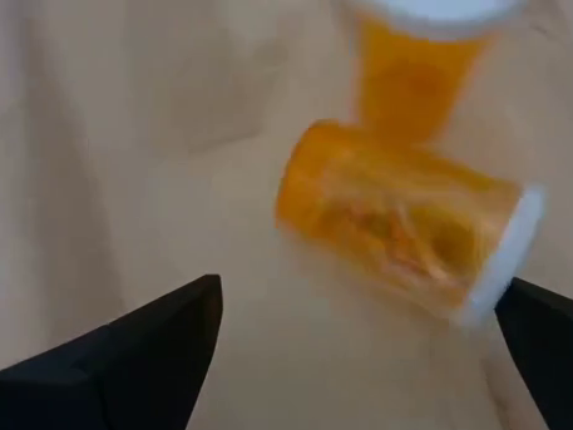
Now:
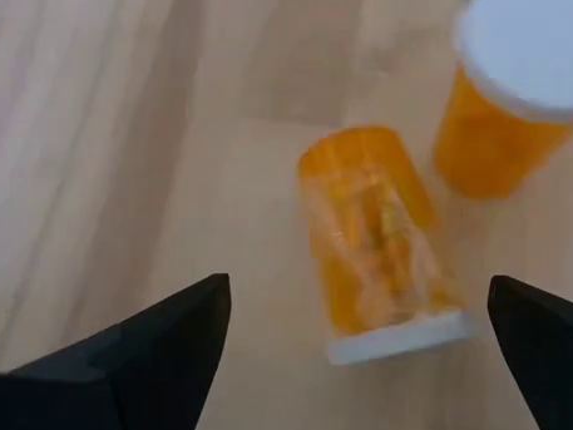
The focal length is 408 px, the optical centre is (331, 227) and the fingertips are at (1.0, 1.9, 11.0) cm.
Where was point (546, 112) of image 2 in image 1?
[459, 26]
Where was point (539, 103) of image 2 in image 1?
[450, 19]
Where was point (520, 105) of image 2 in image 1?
[433, 28]
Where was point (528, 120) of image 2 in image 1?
[445, 41]
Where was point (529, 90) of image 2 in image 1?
[437, 11]
